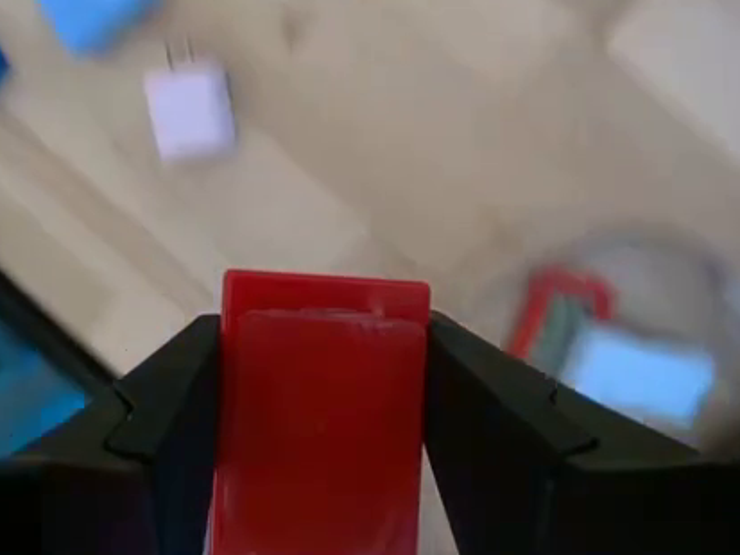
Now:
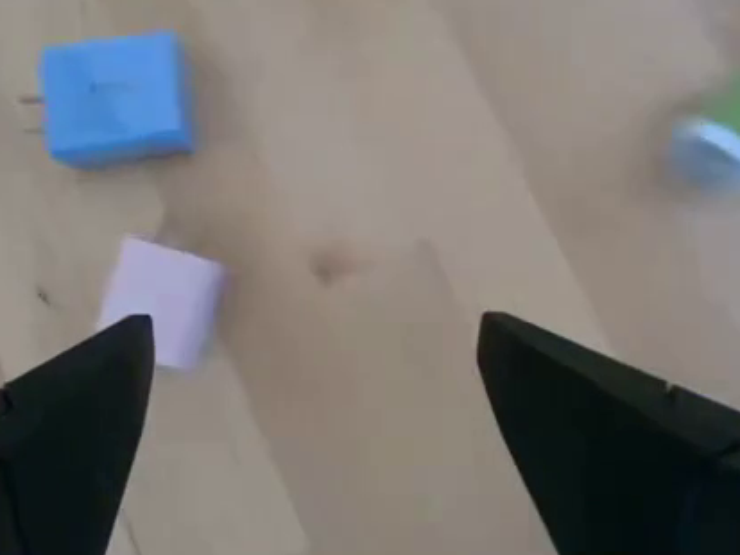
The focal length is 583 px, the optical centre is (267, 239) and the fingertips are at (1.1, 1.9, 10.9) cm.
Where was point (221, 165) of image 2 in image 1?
[190, 2]
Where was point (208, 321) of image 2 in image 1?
[228, 113]
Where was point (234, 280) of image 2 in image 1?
[230, 74]
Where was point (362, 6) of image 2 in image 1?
out of view
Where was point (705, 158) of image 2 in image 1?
out of view
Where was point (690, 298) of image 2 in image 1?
out of view
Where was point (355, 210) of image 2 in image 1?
out of view
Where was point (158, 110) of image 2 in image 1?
out of view
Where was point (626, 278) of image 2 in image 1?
out of view
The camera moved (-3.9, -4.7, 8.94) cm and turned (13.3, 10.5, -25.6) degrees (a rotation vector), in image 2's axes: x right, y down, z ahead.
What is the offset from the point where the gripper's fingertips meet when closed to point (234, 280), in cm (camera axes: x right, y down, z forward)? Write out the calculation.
Match in image 1: (230, 74)
Lens distortion: small
Without the rotation = (230, 74) rotated by (-13.3, -10.5, 25.6) degrees = (172, 185)
Disparity in y = 185 - 280 = -95 px
Pixels from centre = 185 - 239 = -54 px
Depth = (focal length * move down - pixels from centre * move ahead) / disparity = (583 * (-4.7) - (-54) * 8.94) / (-95) = (-2740.1 - (-482.76)) / (-95) = -2257.34 / (-95) = 23.8 cm
Right of the camera = (x - centre x) * depth / focal length = (234 - 267) * 23.8 / 583 = -1.3 cm
Down from the camera = (y - centre y) * depth / focal length = (280 - 239) * 23.8 / 583 = 1.7 cm
From the fingertips = (right, down, depth) - fingertips = (-1.3, 1.7, 23.8) - (1.1, 1.9, 10.9) = (-2.4, -0.2, 12.9) cm
If I closed now, would that point be between the fingertips? no
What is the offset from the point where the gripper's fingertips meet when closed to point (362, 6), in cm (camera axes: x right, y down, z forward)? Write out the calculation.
Match in image 1: out of view, so can't triangulate
Depth: about 24.9 cm
Right of the camera = (x - centre x) * depth / focal length = (362 - 267) * 24.9 / 583 = 4.1 cm
Down from the camera = (y - centre y) * depth / focal length = (6 - 239) * 24.9 / 583 = -10.0 cm
From the fingertips = (right, down, depth) - fingertips = (4.1, -10.0, 24.9) - (1.1, 1.9, 10.9) = (3.0, -11.9, 14.0) cm
If I closed now, would that point be between the fingertips? no
